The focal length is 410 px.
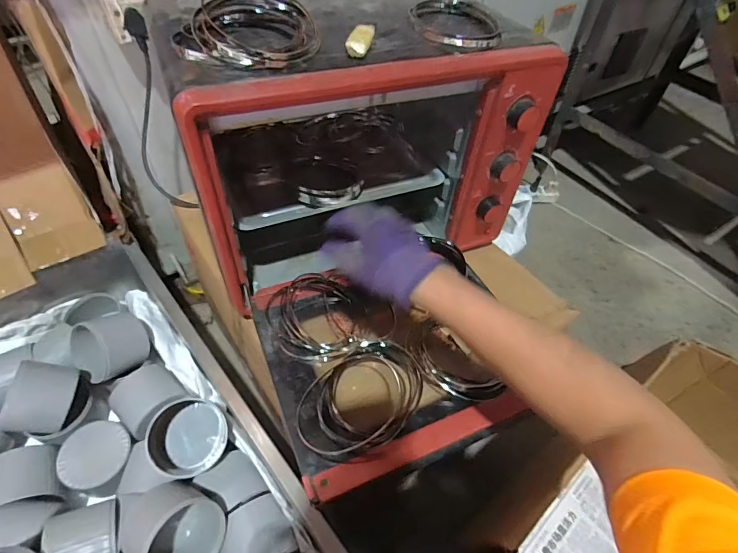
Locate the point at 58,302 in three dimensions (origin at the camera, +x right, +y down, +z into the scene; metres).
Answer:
(-0.635, 0.054, 0.851)

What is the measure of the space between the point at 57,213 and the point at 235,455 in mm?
587

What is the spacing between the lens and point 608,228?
125.1 cm

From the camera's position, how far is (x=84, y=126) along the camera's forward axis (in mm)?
670

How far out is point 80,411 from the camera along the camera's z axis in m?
0.686

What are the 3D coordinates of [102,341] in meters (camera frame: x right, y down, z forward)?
(-0.443, 0.109, 0.690)

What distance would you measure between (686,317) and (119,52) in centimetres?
136.9

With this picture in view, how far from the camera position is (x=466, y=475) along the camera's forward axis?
0.805m

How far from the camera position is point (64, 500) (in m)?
0.660

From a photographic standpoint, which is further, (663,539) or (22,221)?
(22,221)

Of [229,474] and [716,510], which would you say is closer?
[716,510]

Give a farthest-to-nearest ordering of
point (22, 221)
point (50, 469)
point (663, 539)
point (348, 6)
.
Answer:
point (22, 221) > point (50, 469) > point (348, 6) > point (663, 539)

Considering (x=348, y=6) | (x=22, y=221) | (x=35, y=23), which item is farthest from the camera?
(x=22, y=221)

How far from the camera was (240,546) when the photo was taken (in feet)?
1.896

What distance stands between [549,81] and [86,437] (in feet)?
2.800

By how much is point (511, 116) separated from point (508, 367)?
32.3 cm

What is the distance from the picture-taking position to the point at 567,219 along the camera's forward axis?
4.213 feet

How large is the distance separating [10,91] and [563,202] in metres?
1.472

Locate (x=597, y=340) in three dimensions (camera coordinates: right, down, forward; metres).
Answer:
(0.546, 0.153, 0.984)

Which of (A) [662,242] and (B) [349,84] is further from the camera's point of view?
(A) [662,242]

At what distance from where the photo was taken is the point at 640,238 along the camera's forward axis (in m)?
1.187

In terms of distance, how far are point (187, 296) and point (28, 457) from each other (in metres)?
0.442

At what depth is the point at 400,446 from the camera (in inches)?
17.43
